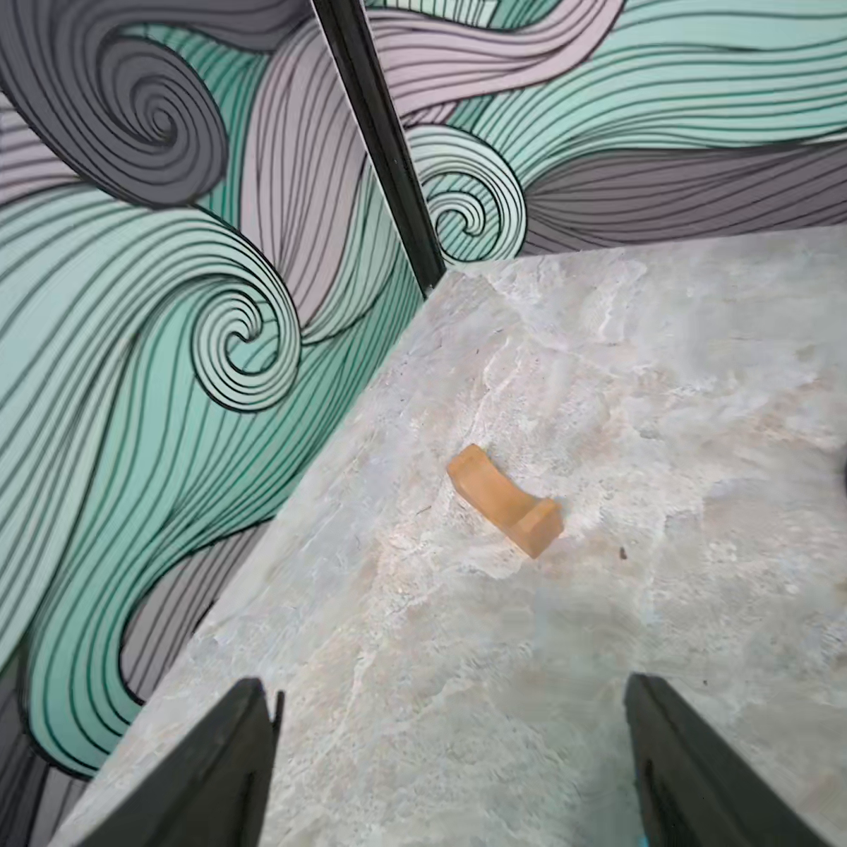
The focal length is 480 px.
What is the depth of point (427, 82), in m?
0.467
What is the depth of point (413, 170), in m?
0.521
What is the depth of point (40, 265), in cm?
26.2
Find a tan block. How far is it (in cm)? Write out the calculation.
Location: (503, 501)
Edges: (452, 457), (556, 538)
Apparent size = √((556 − 452)² + (538 − 457)²) = 132 px
Real size ≈ 8.0 cm
Depth = focal length × real size / apparent size = 480 × 8.0 / 132 = 29.1 cm
